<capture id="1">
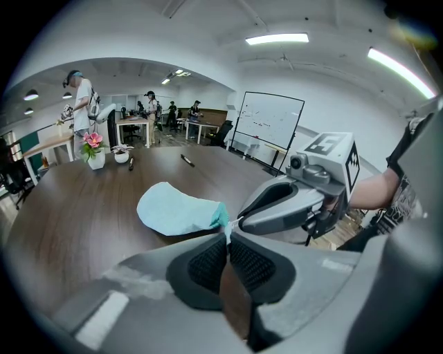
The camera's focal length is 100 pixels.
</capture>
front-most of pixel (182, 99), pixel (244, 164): pixel (244, 164)
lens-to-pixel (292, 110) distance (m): 1.3
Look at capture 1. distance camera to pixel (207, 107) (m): 3.8
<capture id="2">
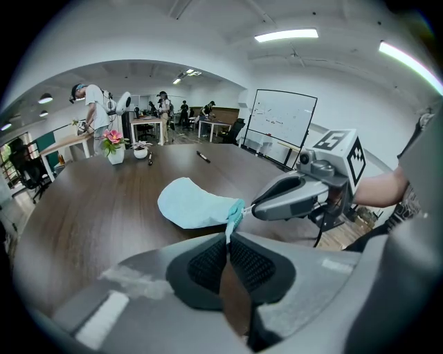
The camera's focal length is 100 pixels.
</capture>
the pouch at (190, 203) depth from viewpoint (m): 0.2
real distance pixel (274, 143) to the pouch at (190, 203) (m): 3.2
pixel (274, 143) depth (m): 2.8
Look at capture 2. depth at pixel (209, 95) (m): 3.9
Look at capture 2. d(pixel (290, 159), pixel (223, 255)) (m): 3.1
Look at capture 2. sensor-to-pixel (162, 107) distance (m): 2.1
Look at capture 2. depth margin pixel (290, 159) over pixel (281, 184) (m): 2.4
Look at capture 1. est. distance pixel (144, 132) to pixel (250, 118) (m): 3.2
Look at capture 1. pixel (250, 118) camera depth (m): 1.8
